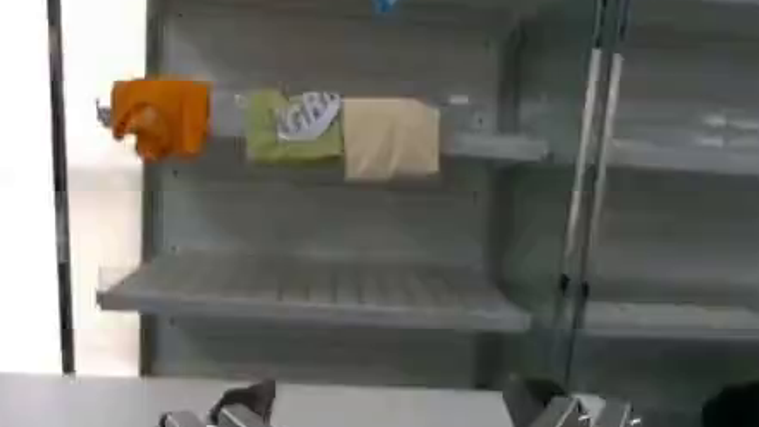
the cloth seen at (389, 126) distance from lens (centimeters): 112.4
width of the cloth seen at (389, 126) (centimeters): 18.4
